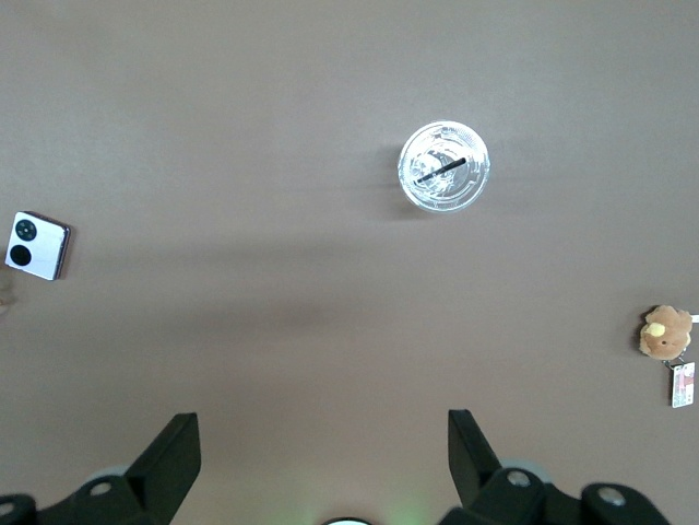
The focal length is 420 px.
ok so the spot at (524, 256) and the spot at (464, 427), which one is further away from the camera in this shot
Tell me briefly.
It would be the spot at (524, 256).

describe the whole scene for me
A plain greyish-beige surface seen from above, with a few items spread far apart. There's a pale folded-looking phone or similar device with two dark round lenses on the left, a clear round container with a dark stick-like mark near the upper middle, and a small brown plush with a tag on the right. Two black gripper fingers show at the bottom, along with part of a round object at the bottom edge.

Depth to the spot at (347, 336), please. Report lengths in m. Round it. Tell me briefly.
Somewhere near 0.64 m.

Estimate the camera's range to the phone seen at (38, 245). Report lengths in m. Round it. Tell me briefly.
About 0.61 m from the camera.

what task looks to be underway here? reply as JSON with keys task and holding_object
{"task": "unclear, possibly tabletop pick-and-place with the gripper open over scattered items", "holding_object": false}

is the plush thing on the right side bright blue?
No, the plush on the right is tan-brown with a yellowish patch.

